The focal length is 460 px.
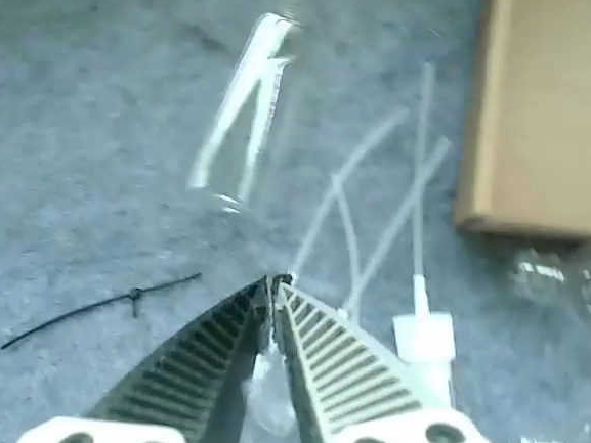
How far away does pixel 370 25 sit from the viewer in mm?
217

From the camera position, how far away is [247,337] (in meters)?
0.114

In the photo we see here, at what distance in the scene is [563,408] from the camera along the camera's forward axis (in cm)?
18.2

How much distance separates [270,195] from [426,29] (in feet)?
0.338

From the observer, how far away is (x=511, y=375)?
0.611 ft

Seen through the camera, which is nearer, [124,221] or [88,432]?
[88,432]

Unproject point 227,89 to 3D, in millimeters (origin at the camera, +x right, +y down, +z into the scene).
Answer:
(-33, -64, 223)

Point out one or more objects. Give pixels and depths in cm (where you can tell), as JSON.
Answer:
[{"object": "clear bottle", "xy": [242, 113]}, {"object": "black cable tie", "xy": [134, 294]}, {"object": "white spray tops", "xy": [424, 338], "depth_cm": 17.8}]

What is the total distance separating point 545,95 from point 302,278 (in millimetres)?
128

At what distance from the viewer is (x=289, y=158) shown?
0.213m

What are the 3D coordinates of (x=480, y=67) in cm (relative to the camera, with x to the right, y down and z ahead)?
(6.8, -5.7, 17.3)

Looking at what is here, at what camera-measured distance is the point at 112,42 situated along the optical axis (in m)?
0.239

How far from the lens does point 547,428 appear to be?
18.2 cm

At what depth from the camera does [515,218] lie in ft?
0.524

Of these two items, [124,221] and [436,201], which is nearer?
[436,201]

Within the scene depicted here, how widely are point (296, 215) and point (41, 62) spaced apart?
0.533ft

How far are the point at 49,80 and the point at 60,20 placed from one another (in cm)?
3.4

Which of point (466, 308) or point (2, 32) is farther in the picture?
point (2, 32)
